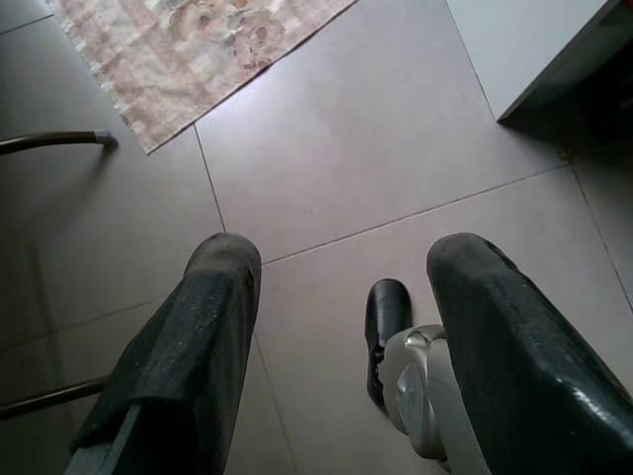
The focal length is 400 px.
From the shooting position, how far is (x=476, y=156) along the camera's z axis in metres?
0.657

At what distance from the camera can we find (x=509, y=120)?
656mm

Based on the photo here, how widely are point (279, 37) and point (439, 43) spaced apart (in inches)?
10.84

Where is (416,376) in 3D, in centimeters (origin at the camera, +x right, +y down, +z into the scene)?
(7.2, 10.1, 29.8)

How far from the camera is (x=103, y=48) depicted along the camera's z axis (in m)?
0.736

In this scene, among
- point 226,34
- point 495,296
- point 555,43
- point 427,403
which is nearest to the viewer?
point 495,296

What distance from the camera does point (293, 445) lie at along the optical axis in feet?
2.124

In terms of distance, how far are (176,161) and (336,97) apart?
302 mm

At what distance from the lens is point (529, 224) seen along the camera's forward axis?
0.641m

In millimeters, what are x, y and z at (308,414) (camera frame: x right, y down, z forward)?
(-19, 282, 651)

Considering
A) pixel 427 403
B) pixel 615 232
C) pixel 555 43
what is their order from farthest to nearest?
pixel 615 232 > pixel 555 43 > pixel 427 403

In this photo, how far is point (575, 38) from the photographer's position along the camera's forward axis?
1.393 ft

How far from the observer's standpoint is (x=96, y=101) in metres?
0.733

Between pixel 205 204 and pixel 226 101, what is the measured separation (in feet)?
0.607

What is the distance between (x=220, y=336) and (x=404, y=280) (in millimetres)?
612

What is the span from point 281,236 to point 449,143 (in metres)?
0.318

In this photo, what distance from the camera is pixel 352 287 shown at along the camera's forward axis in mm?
662

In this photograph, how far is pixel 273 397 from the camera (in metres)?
0.661

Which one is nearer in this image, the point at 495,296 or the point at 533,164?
the point at 495,296

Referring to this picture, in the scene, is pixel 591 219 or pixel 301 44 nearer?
pixel 591 219

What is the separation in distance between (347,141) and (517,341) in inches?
25.45

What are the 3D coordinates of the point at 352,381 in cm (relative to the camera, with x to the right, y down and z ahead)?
(5.3, 22.8, 64.9)

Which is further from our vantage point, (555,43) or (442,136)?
(442,136)
